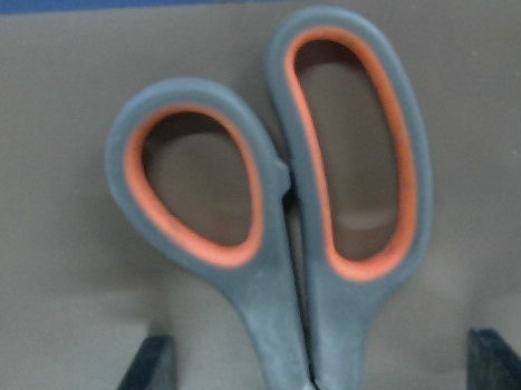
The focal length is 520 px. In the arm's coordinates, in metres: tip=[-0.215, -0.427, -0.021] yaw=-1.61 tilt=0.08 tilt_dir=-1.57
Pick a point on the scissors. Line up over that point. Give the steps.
Scissors: at (312, 377)
Where the gripper would land: (317, 348)
Gap right in the picture ≈ -0.005 m
Gap up in the picture ≈ 0.003 m
Picture right, in the arm's axes = (cos(yaw), sin(yaw)) = (cos(-1.61), sin(-1.61)) = (-0.039, -0.999)
Picture up, in the arm's axes = (-sin(yaw), cos(yaw)) = (0.999, -0.039)
Move = gap right × picture right + gap up × picture up = -0.005 × (-0.039, -0.999) + 0.003 × (0.999, -0.039) = (0.003, 0.005) m
Target = tip + move = (-0.215, -0.427) + (0.003, 0.005) = (-0.212, -0.422) m
Length of the move = √(0.003² + 0.005²) = 0.006 m
Lined up already (within 0.02 m)? 0.006 < 0.02, so yes
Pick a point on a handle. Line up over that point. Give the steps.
Handle: at (347, 289)
Where the gripper would land: (317, 348)
Gap right in the picture ≈ 0.004 m
Gap up in the picture ≈ 0.028 m
Picture right, in the arm's axes = (cos(yaw), sin(yaw)) = (cos(-1.61), sin(-1.61)) = (-0.039, -0.999)
Picture up, in the arm's axes = (-sin(yaw), cos(yaw)) = (0.999, -0.039)
Move = gap right × picture right + gap up × picture up = 0.004 × (-0.039, -0.999) + 0.028 × (0.999, -0.039) = (0.028, -0.005) m
Target = tip + move = (-0.215, -0.427) + (0.028, -0.005) = (-0.187, -0.432) m
Length of the move = √(0.028² + (-0.005)²) = 0.028 m
Lined up already (within 0.02 m)? 0.028 ≥ 0.02, so no
